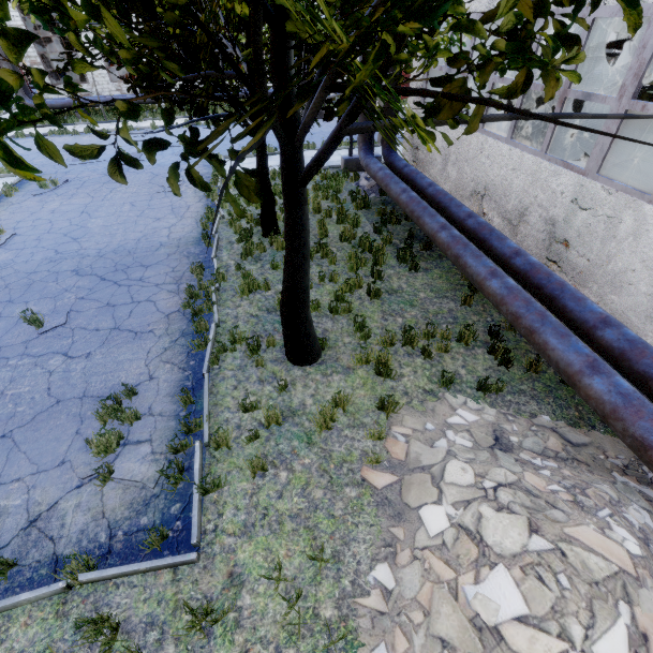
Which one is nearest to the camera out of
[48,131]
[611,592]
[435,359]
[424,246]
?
[611,592]

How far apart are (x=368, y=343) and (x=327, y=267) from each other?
320cm

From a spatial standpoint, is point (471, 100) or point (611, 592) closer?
point (471, 100)

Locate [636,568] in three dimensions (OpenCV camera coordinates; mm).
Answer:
(3094, 2418, 3338)

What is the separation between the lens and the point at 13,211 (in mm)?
13248

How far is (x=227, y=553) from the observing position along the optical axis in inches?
173

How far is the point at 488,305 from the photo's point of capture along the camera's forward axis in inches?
318

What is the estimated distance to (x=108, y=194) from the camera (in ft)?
47.2

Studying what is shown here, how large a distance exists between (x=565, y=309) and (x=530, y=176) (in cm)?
376

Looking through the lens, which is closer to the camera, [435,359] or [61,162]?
[61,162]

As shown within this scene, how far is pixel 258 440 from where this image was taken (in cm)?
561

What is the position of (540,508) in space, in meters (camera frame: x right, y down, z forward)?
(2.46, 2.09, 3.86)

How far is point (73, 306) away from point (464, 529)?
9526 mm

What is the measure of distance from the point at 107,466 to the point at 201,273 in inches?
216

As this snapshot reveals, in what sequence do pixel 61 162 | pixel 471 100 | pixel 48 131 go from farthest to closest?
pixel 48 131 → pixel 471 100 → pixel 61 162

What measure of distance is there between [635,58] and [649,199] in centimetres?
230

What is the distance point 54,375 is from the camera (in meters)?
6.83

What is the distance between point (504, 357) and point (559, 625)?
170 inches

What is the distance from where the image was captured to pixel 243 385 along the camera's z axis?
648 cm

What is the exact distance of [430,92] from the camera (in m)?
2.67

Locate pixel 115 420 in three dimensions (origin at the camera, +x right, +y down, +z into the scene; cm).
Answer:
(-362, 163, 595)

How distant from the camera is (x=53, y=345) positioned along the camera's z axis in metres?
7.49

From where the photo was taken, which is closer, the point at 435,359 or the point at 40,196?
the point at 435,359
